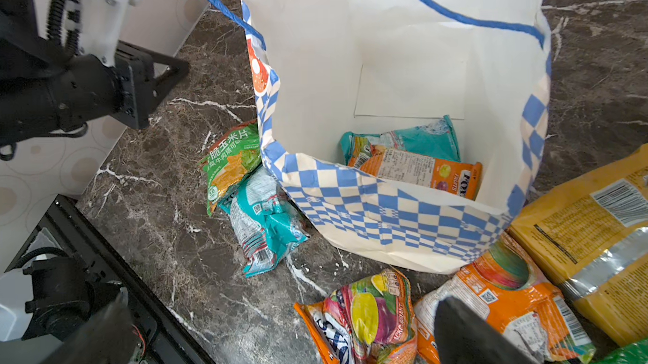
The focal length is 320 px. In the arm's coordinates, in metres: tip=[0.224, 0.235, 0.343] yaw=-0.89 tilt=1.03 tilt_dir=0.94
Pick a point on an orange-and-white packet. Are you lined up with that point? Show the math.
Orange-and-white packet: at (512, 291)
Going straight down, the gripper lands at: (390, 326)
Offset right in the image ≈ 0.114 m
Offset up in the image ≈ 0.028 m
Image right, in the arm's axes = (cos(yaw), sin(yaw)) = (cos(-0.89), sin(-0.89)) = (0.629, -0.777)
Image up, in the arm's axes = (-sin(yaw), cos(yaw)) = (0.777, 0.629)
Move = offset right · image right + offset up · image up = 0.114 · (0.629, -0.777) + 0.028 · (0.777, 0.629) = (0.093, -0.071) m
New position = tip + move = (0.224, 0.235) + (0.093, -0.071) = (0.317, 0.164) m
Length of the move = √(0.093² + (-0.071)²) = 0.117 m
Lined up (within 0.02 m)? 0.117 ≥ 0.02, so no
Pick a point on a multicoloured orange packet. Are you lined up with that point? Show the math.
Multicoloured orange packet: at (361, 326)
Going straight down, the gripper lands at: (390, 326)
Offset right in the image ≈ -0.027 m
Offset up in the image ≈ 0.000 m
Image right, in the arm's axes = (cos(yaw), sin(yaw)) = (cos(-0.89), sin(-0.89)) = (0.629, -0.777)
Image up, in the arm's axes = (-sin(yaw), cos(yaw)) = (0.777, 0.629)
Move = offset right · image right + offset up · image up = -0.027 · (0.629, -0.777) + 0.000 · (0.777, 0.629) = (-0.017, 0.021) m
New position = tip + move = (0.224, 0.235) + (-0.017, 0.021) = (0.207, 0.256) m
Length of the move = √((-0.017)² + 0.021²) = 0.027 m
Lined up (within 0.02 m)? 0.027 ≥ 0.02, so no
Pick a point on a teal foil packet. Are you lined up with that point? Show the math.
Teal foil packet: at (414, 137)
Going straight down, the gripper lands at: (390, 326)
Offset right in the image ≈ 0.058 m
Offset up in the image ≈ 0.209 m
Image right, in the arm's axes = (cos(yaw), sin(yaw)) = (cos(-0.89), sin(-0.89)) = (0.629, -0.777)
Image up, in the arm's axes = (-sin(yaw), cos(yaw)) = (0.777, 0.629)
Move = offset right · image right + offset up · image up = 0.058 · (0.629, -0.777) + 0.209 · (0.777, 0.629) = (0.199, 0.086) m
New position = tip + move = (0.224, 0.235) + (0.199, 0.086) = (0.423, 0.321) m
Length of the move = √(0.199² + 0.086²) = 0.217 m
Lined up (within 0.02 m)? 0.217 ≥ 0.02, so no
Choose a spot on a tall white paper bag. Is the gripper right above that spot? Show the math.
Tall white paper bag: at (396, 4)
Going straight down, the gripper lands at: (390, 326)
Offset right in the image ≈ 0.064 m
Offset up in the image ≈ 0.327 m
Image right, in the arm's axes = (cos(yaw), sin(yaw)) = (cos(-0.89), sin(-0.89)) = (0.629, -0.777)
Image up, in the arm's axes = (-sin(yaw), cos(yaw)) = (0.777, 0.629)
Move = offset right · image right + offset up · image up = 0.064 · (0.629, -0.777) + 0.327 · (0.777, 0.629) = (0.294, 0.156) m
New position = tip + move = (0.224, 0.235) + (0.294, 0.156) = (0.518, 0.391) m
Length of the move = √(0.294² + 0.156²) = 0.333 m
Lined up (within 0.02 m)? 0.333 ≥ 0.02, so no
